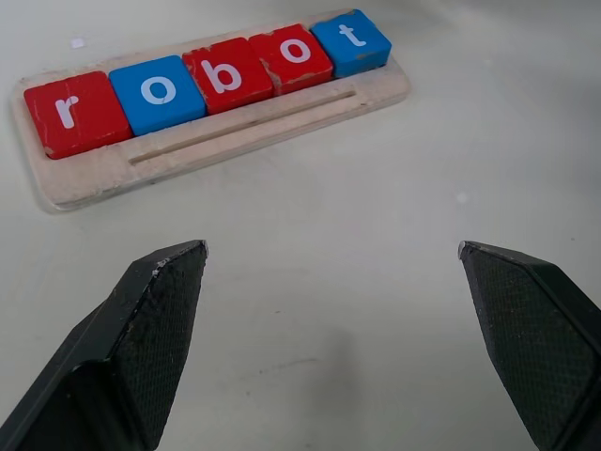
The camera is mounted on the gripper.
* **the surface at (408, 127) depth:** 0.168 meters
* **the surface at (246, 389) depth:** 0.115 meters
* **the surface at (234, 168) depth:** 0.147 meters
* **the surface at (540, 421) depth:** 0.068 meters
* **the surface at (349, 69) depth:** 0.172 meters
* **the surface at (327, 236) depth:** 0.141 meters
* **Distance (the surface at (408, 127), the surface at (234, 168)):** 0.081 meters
